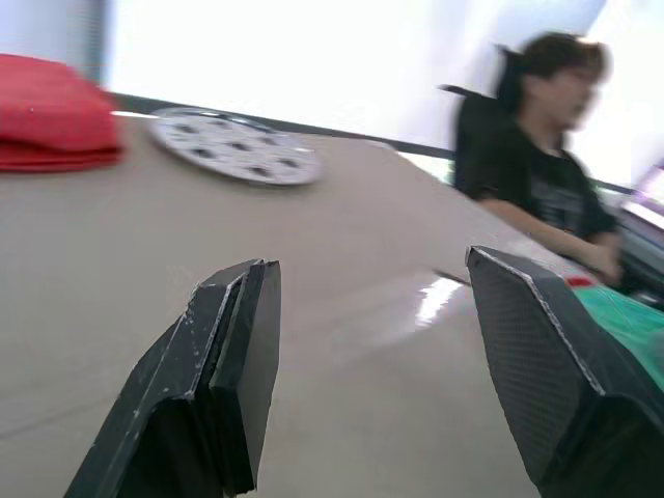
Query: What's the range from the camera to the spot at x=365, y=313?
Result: 34.1 cm
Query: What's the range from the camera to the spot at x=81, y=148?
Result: 36.7 cm
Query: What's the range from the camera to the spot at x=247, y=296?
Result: 7.2 cm
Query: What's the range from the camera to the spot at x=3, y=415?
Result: 18.3 cm
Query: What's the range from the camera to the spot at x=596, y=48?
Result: 90.6 cm
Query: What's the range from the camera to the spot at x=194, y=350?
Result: 6.0 cm
